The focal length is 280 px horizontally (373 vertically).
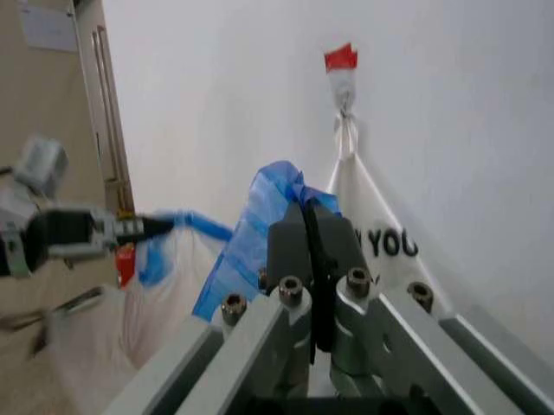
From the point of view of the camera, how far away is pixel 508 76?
0.37m

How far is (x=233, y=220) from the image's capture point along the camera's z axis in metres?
0.70

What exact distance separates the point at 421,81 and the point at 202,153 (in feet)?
1.67

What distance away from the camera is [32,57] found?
1.75m

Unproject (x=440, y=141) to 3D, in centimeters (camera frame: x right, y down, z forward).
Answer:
(25.1, -7.6, 42.1)

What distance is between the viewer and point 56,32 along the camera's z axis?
1.86 m

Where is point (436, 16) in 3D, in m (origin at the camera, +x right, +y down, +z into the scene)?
(0.236, -0.209, 0.403)

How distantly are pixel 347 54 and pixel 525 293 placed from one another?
377mm

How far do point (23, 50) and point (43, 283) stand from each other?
1.09 m

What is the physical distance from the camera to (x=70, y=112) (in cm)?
189.7

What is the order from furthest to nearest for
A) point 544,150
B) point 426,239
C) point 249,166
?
point 249,166
point 426,239
point 544,150

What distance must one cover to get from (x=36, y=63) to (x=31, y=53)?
48 millimetres

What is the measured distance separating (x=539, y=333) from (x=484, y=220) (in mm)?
133

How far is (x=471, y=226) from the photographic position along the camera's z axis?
413 mm

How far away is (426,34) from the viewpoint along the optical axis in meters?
0.41

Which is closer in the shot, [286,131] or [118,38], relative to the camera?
[286,131]

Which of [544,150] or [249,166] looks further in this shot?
[249,166]

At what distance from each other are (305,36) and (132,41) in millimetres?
586

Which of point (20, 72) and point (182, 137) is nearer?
point (182, 137)

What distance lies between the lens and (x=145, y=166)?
2.907 feet

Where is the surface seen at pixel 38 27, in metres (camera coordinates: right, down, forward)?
(-1.515, -0.875, 1.791)

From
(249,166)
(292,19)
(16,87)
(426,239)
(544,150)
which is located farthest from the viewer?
(16,87)

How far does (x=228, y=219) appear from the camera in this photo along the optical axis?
70.3 centimetres
